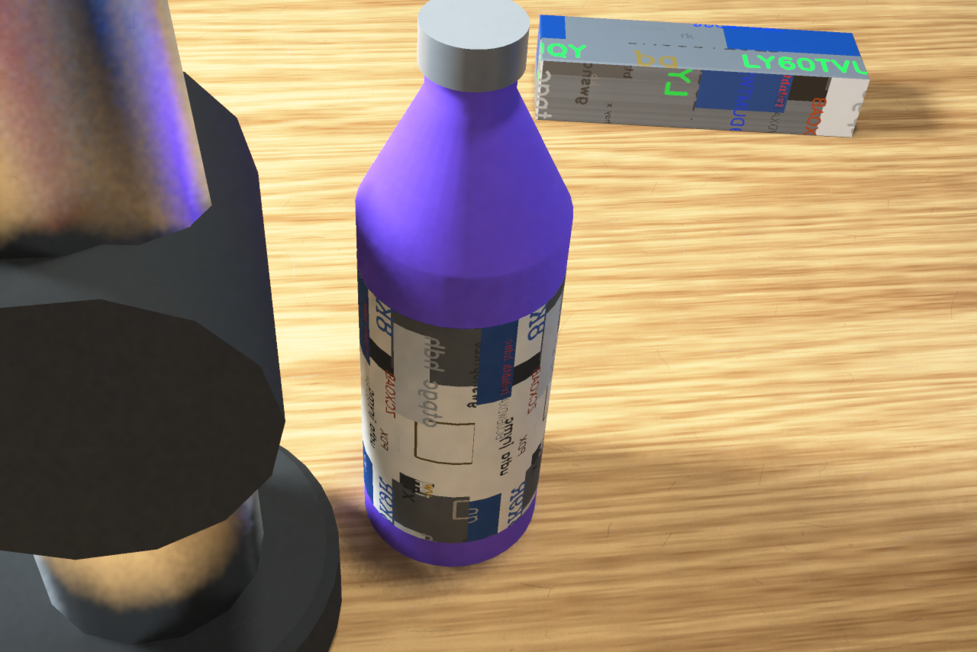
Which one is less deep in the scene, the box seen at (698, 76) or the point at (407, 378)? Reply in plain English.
The point at (407, 378) is the nearer one.
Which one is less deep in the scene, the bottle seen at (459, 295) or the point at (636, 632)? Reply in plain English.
The bottle seen at (459, 295) is the nearer one.
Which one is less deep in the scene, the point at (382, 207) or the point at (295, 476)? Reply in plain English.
The point at (382, 207) is the nearer one.
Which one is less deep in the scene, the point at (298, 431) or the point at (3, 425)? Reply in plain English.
The point at (3, 425) is the nearer one.
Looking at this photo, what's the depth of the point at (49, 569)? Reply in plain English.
Roughly 0.35 m.
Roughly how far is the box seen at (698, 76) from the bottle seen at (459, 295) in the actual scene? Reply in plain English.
About 0.33 m, straight-line.
